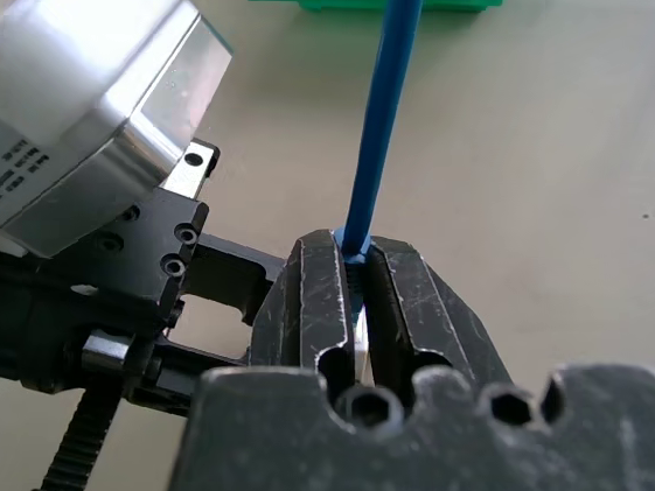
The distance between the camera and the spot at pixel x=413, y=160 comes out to 17.6cm.
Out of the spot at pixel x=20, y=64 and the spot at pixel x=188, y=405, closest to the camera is the spot at pixel x=20, y=64.
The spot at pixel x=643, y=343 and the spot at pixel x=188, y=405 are 12.2cm apart.
